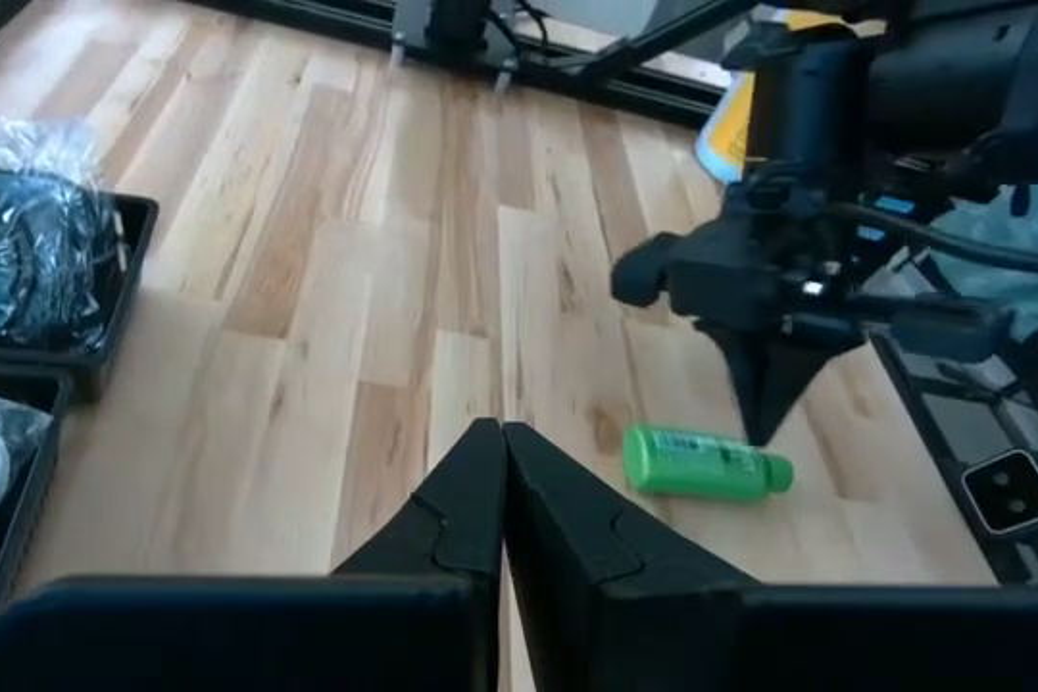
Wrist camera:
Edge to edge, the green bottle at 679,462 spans 3.6 cm.
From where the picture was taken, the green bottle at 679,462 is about 35.4 cm away.
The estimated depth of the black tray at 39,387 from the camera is 26.4 cm.
